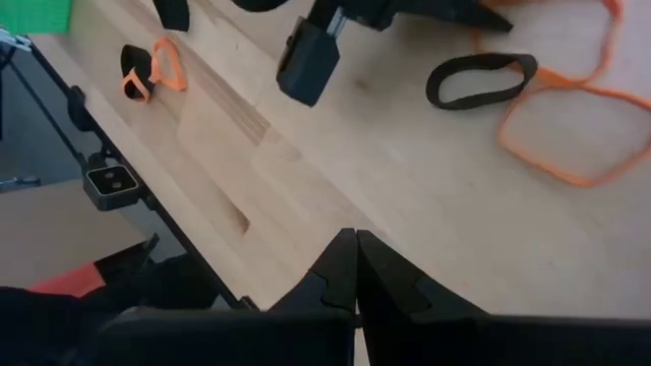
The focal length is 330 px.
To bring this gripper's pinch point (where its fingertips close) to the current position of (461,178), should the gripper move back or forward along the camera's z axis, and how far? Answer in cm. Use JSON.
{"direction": "forward", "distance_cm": 9.5}

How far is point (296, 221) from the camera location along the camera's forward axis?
0.284 metres

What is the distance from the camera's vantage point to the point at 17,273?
1.669 metres

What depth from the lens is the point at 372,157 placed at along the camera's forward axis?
9.17 inches

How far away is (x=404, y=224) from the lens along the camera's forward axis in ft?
0.755

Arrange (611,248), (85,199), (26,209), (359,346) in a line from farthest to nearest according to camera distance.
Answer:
(85,199)
(26,209)
(359,346)
(611,248)

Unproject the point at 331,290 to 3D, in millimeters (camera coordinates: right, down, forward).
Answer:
(1, 21, 65)

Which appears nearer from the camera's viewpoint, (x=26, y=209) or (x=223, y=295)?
(x=223, y=295)

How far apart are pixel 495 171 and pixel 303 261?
6.72 inches

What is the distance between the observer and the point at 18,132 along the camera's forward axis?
299.1 cm

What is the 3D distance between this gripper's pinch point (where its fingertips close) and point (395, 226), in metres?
0.131

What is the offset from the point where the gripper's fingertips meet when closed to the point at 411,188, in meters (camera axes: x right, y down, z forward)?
(0.046, -0.017, 0.113)

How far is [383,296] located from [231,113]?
26.5 centimetres

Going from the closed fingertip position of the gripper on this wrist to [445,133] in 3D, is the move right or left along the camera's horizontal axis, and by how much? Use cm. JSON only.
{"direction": "right", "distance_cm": 6.3}

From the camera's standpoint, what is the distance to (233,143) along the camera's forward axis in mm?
307

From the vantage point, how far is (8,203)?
203.4 cm

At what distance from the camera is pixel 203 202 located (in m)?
0.349

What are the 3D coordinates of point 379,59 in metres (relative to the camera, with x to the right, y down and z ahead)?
(0.035, -0.083, 0.216)

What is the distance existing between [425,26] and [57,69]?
1.739ft

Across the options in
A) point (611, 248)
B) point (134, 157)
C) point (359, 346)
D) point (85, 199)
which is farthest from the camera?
point (85, 199)

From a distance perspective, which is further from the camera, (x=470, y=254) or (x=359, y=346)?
(x=359, y=346)

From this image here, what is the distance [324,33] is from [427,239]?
0.481ft

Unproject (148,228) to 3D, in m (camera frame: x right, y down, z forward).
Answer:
(-1.153, 0.274, 2.115)

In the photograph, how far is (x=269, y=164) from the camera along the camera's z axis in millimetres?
288

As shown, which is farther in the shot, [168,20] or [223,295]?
[223,295]

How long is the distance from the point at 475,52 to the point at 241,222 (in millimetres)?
244

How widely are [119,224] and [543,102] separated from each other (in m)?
2.547
